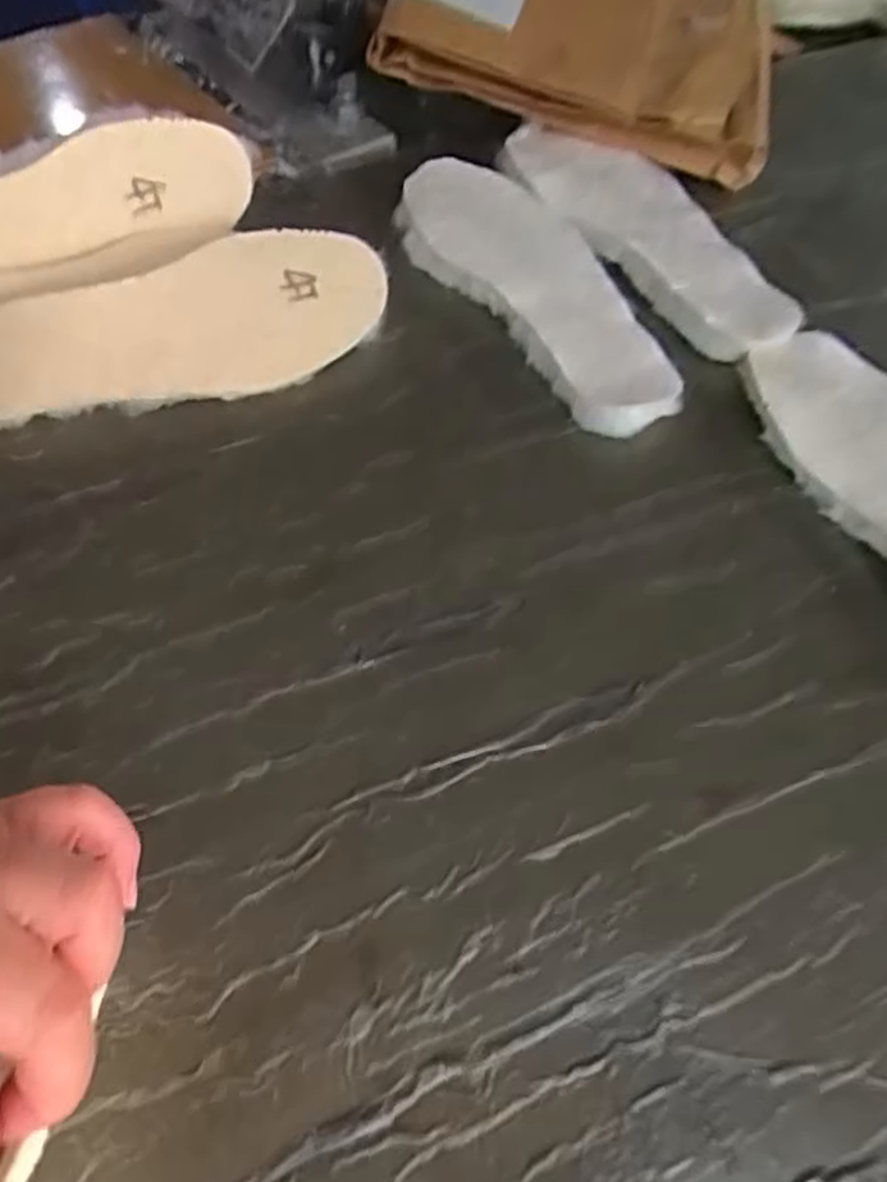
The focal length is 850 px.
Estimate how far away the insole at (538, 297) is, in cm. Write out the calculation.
Edges: (417, 168), (672, 415)
Actual size ≈ 22.5 cm
Size in pixels = √((672 - 417)² + (415 - 168)²) = 355 px
Depth = focal length · actual size / size in pixels = 850 · 22.5 / 355 = 53.9 cm
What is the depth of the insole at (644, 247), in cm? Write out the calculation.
Edges: (531, 124), (769, 343)
Actual size ≈ 21.2 cm
Size in pixels = √((769 - 531)² + (343 - 124)²) = 323 px
Depth = focal length · actual size / size in pixels = 850 · 21.2 / 323 = 55.8 cm
